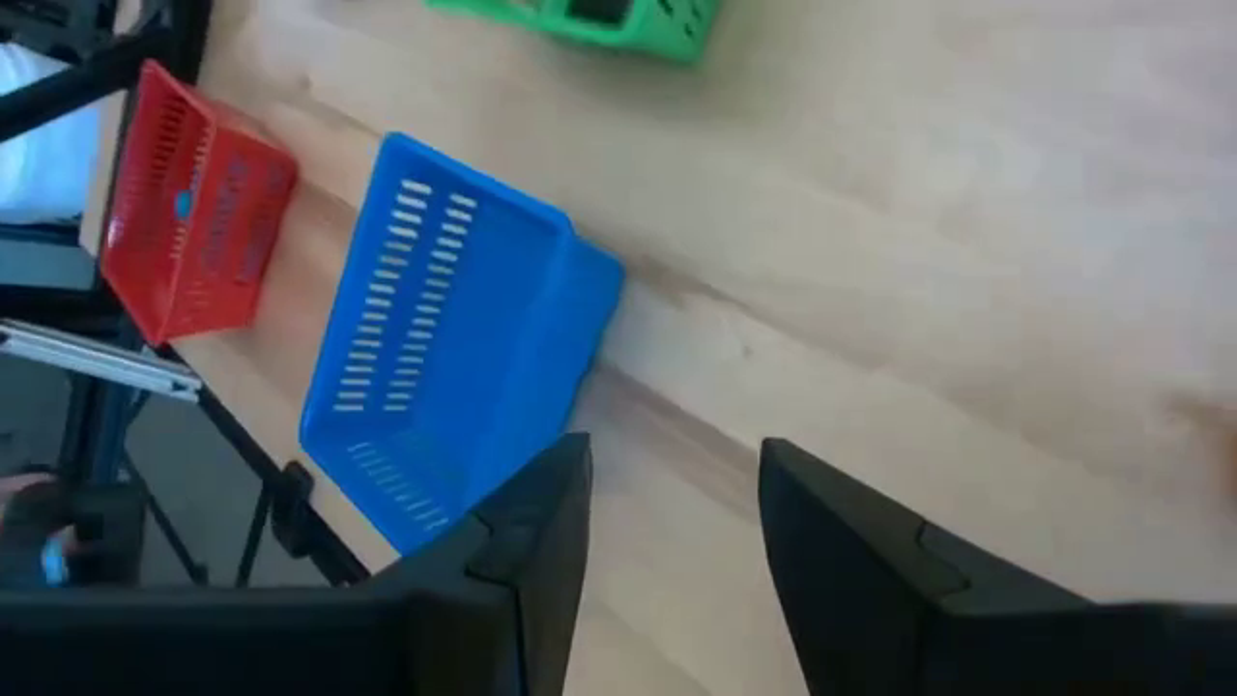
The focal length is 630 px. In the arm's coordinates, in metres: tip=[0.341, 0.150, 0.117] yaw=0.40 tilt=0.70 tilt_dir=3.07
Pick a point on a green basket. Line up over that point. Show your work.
Green basket: pixel (660, 28)
Going straight down, the gripper lands at: (872, 391)
Offset right in the image ≈ -0.062 m
Offset up in the image ≈ 0.121 m
Image right, in the arm's axes = (cos(yaw), sin(yaw)) = (cos(0.40), sin(0.40)) = (0.921, 0.389)
Image up, in the arm's axes = (-sin(yaw), cos(yaw)) = (-0.389, 0.921)
Move = offset right · image right + offset up · image up = -0.062 · (0.921, 0.389) + 0.121 · (-0.389, 0.921) = (-0.104, 0.087) m
Target = tip + move = (0.341, 0.150) + (-0.104, 0.087) = (0.237, 0.237) m
Distance to move = √((-0.104)² + 0.087²) = 0.136 m
Lined up already (within 0.02 m)? 0.136 ≥ 0.02, so no
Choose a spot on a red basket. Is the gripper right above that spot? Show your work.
Red basket: pixel (207, 174)
Going straight down, the gripper lands at: (872, 391)
Offset right in the image ≈ -0.348 m
Offset up in the image ≈ 0.104 m
Image right, in the arm's axes = (cos(yaw), sin(yaw)) = (cos(0.40), sin(0.40)) = (0.921, 0.389)
Image up, in the arm's axes = (-sin(yaw), cos(yaw)) = (-0.389, 0.921)
Move = offset right · image right + offset up · image up = -0.348 · (0.921, 0.389) + 0.104 · (-0.389, 0.921) = (-0.361, -0.040) m
Target = tip + move = (0.341, 0.150) + (-0.361, -0.040) = (-0.020, 0.110) m
Distance to move = √((-0.361)² + (-0.040)²) = 0.363 m
Lined up (within 0.02 m)? 0.363 ≥ 0.02, so no
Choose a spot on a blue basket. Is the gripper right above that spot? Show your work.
Blue basket: pixel (478, 292)
Going straight down, the gripper lands at: (872, 391)
Offset right in the image ≈ -0.182 m
Offset up in the image ≈ 0.035 m
Image right, in the arm's axes = (cos(yaw), sin(yaw)) = (cos(0.40), sin(0.40)) = (0.921, 0.389)
Image up, in the arm's axes = (-sin(yaw), cos(yaw)) = (-0.389, 0.921)
Move = offset right · image right + offset up · image up = -0.182 · (0.921, 0.389) + 0.035 · (-0.389, 0.921) = (-0.181, -0.039) m
Target = tip + move = (0.341, 0.150) + (-0.181, -0.039) = (0.160, 0.111) m
Distance to move = √((-0.181)² + (-0.039)²) = 0.185 m
Lined up (within 0.02 m)? 0.185 ≥ 0.02, so no
